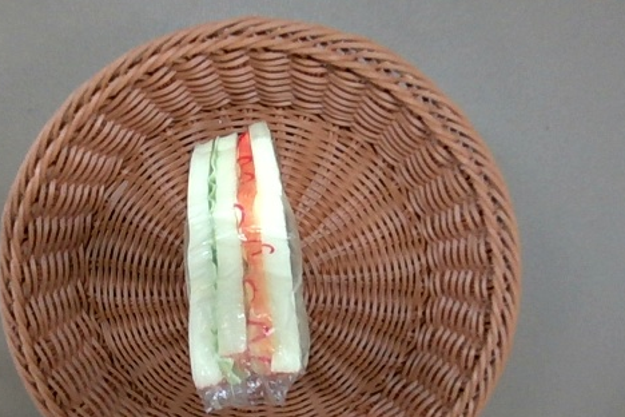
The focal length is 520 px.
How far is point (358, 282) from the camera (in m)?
0.321
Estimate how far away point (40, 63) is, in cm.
31.8
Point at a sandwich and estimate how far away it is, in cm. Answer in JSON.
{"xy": [245, 257], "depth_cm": 23.9}
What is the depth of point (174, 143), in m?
0.315
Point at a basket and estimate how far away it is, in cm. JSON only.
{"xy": [99, 202], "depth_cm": 32.4}
